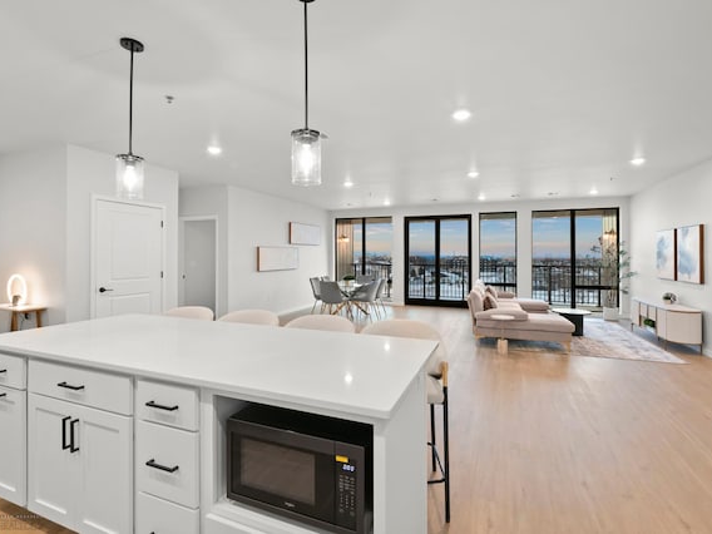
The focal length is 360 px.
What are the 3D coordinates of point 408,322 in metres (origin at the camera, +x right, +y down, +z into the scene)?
(0.33, 0.35, 2.30)

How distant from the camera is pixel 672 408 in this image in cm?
304

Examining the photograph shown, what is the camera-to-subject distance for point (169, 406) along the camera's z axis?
1373mm

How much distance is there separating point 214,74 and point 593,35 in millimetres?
2406

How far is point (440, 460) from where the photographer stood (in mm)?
2295

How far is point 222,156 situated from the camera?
15.4 feet

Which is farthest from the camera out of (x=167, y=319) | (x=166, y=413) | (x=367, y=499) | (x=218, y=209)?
(x=218, y=209)

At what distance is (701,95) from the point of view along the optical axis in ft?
9.09

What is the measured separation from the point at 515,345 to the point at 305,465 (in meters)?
4.88

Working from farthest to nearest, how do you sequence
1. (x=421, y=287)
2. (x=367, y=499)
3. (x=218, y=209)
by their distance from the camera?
(x=421, y=287) → (x=218, y=209) → (x=367, y=499)

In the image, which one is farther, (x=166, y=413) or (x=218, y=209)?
(x=218, y=209)

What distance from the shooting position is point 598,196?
24.7 feet

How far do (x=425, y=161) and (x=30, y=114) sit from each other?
13.5ft

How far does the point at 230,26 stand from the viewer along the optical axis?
2.04m

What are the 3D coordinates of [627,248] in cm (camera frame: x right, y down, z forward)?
(572, -38, 745)

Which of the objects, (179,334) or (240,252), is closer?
(179,334)

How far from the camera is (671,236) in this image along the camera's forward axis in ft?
17.7

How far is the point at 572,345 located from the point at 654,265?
246 centimetres

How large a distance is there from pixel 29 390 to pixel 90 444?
1.57 ft

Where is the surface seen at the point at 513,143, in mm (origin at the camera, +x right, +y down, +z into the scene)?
(1785, -1396, 4058)

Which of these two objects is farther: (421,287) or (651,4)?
(421,287)

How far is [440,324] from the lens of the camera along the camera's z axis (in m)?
7.14

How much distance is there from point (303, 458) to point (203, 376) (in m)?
0.46
